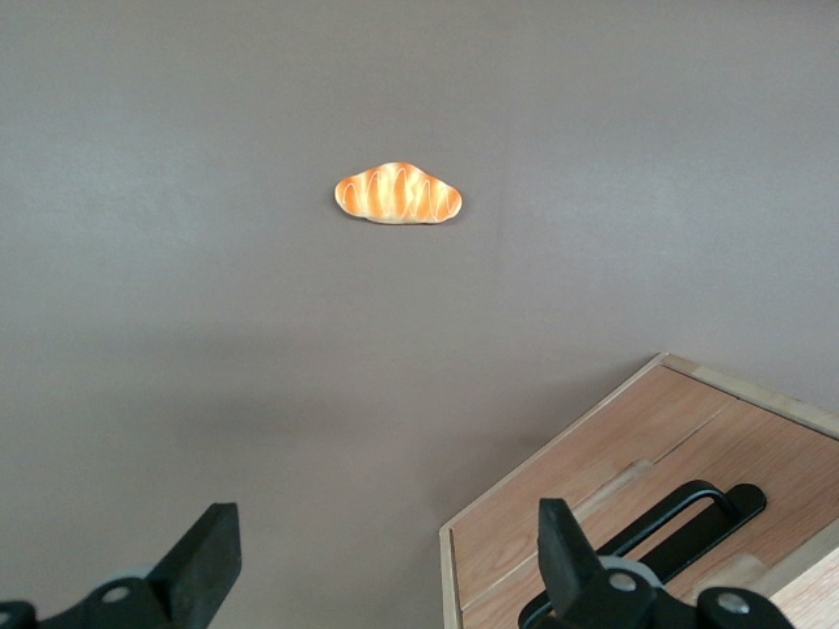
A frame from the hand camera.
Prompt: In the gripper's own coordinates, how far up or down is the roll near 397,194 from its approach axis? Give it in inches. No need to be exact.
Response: 5 up

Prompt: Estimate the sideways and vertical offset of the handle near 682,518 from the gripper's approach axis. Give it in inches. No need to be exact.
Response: 8 right, 5 down

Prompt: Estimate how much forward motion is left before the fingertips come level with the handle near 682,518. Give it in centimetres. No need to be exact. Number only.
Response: 18

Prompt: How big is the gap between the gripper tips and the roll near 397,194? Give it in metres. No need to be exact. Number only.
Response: 0.41

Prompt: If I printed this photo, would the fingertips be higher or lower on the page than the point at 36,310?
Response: lower

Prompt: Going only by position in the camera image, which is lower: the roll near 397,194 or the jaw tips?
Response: the jaw tips

